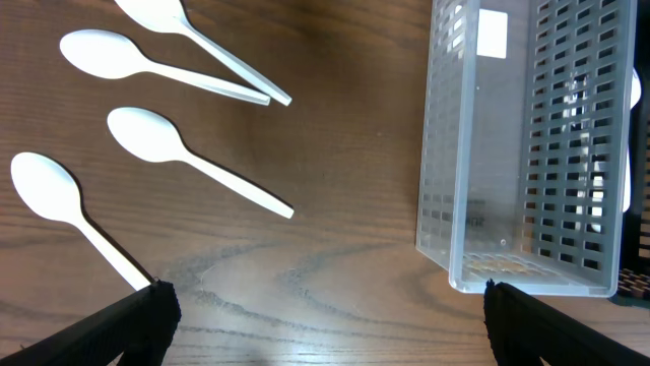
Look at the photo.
| the thin white handle seen at column 224, row 177 lateral offset relative to the gripper (cm) | left 8.6 |
| the thin white handle seen at column 224, row 177 along-axis distance ahead of gripper (cm) | 18.0 |
